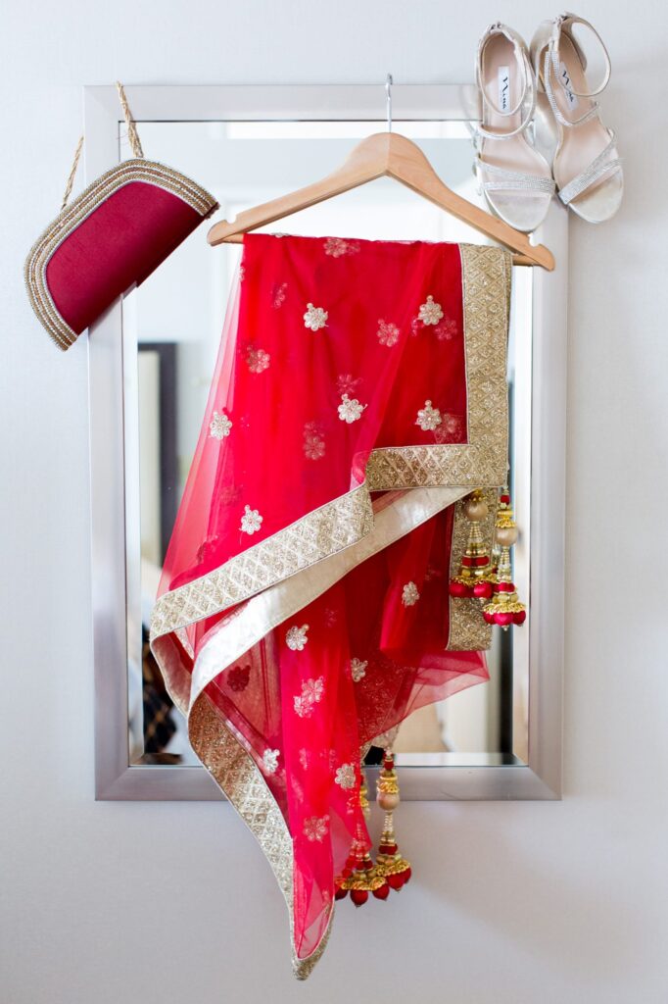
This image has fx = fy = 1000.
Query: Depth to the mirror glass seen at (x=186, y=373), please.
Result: Around 136.3 cm.
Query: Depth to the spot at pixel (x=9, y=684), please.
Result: Around 138.6 cm.
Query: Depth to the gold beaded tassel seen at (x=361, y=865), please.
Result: Around 130.5 cm.
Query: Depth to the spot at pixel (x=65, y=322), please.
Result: Around 130.8 cm.
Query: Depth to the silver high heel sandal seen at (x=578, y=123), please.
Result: Around 129.7 cm.
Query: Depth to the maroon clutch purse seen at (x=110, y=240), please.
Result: Around 127.6 cm.
